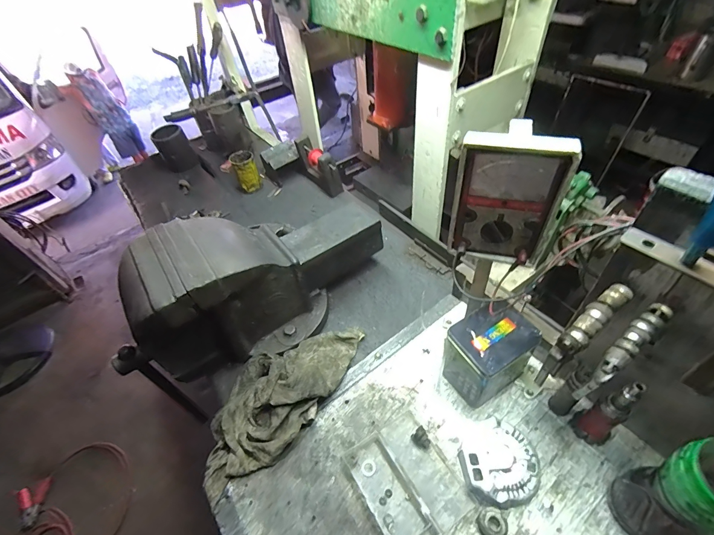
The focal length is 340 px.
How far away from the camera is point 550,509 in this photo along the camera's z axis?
49.1 cm

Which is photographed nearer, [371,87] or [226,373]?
[226,373]

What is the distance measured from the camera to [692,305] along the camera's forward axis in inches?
14.49

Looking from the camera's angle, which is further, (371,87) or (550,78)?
(550,78)

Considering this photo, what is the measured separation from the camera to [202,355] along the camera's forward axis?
0.671m

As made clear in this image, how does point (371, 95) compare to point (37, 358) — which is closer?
point (371, 95)

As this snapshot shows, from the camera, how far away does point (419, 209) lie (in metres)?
1.042

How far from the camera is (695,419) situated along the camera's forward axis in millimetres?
448

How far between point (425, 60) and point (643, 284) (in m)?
0.610

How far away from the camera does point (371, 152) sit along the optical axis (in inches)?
67.29

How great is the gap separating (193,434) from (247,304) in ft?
3.515

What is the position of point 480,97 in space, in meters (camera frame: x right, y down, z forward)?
(0.289, -0.398, 0.801)

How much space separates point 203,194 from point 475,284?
3.333 ft

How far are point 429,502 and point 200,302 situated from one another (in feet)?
1.496

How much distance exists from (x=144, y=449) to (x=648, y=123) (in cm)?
320.1

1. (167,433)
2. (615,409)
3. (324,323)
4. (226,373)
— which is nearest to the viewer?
(615,409)

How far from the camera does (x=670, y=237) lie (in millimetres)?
347

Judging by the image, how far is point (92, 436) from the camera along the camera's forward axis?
1.433 m

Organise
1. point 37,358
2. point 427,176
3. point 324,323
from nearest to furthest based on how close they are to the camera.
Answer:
point 324,323
point 427,176
point 37,358

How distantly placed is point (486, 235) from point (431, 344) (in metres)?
0.289

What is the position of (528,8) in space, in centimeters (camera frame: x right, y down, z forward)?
(39.4, -59.5, 78.8)

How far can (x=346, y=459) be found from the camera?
1.828 feet

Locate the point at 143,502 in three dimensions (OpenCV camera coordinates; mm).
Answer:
(-804, 886, 1291)
